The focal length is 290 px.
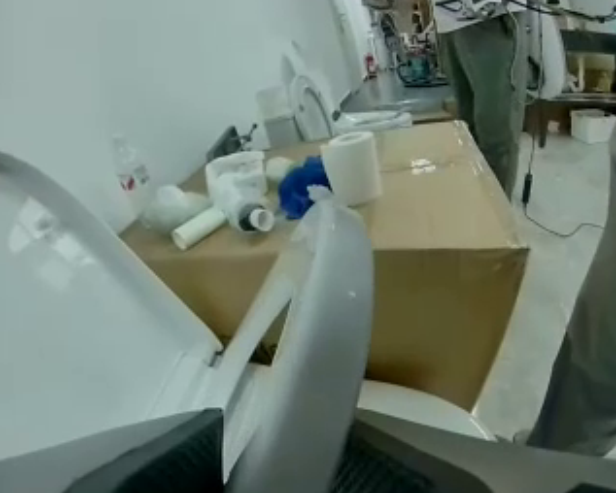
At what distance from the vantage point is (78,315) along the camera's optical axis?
333 millimetres

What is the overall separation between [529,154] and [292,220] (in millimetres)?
2000

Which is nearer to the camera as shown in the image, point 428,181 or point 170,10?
point 428,181

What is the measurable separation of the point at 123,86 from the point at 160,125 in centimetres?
15.8

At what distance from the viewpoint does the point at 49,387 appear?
0.264 meters

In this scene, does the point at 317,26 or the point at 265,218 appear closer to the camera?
the point at 265,218

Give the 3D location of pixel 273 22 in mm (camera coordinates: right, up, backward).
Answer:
(-171, 1340, -1523)

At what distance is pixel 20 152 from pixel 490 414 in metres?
1.296

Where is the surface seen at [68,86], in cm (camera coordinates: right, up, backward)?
(-53.2, 38.5, -50.2)

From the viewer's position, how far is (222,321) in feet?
1.698

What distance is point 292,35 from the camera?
1791mm

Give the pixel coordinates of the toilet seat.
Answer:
(311, 328)

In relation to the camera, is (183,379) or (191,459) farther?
(183,379)

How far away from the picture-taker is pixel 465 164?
508 millimetres

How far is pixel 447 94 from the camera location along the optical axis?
9.414 feet

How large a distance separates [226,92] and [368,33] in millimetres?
4327

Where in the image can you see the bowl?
(442,410)

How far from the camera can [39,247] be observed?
0.301 meters

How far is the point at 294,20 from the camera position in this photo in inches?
73.09
